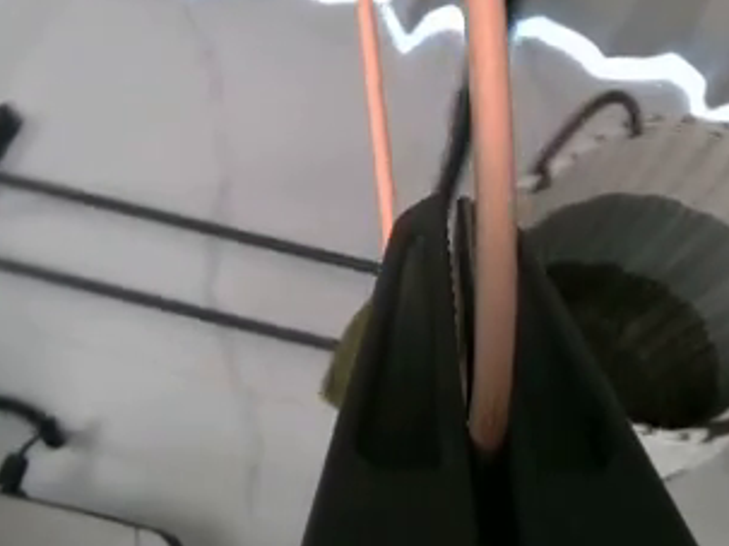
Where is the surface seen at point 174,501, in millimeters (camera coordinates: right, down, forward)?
(-251, 301, 1037)

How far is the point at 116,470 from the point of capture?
1.05m

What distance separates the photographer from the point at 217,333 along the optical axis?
1.15 m

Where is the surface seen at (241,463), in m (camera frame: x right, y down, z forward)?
(-0.167, 0.257, 1.065)

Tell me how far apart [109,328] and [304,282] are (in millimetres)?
291

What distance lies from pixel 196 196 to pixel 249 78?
256 mm

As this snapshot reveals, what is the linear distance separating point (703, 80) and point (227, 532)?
113.2cm

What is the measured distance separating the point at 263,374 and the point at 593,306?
485 mm

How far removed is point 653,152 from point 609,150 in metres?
0.07

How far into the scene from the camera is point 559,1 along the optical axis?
4.472 ft

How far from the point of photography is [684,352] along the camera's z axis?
106.1 cm

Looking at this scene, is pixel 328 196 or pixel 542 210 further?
pixel 328 196

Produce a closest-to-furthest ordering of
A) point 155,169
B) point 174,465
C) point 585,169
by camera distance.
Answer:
1. point 585,169
2. point 174,465
3. point 155,169

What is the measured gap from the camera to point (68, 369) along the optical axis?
110.6 centimetres

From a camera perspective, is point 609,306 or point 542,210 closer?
point 542,210

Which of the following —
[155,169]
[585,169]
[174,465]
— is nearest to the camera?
[585,169]

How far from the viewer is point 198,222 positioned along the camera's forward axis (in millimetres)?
1222

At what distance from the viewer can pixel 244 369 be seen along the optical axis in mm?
1125

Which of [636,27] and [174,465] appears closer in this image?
[174,465]

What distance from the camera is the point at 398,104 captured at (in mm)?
1370

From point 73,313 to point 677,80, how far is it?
1.14 metres

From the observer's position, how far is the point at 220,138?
1308mm

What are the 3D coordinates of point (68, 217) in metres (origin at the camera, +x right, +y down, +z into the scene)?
(-0.460, -0.087, 1.212)
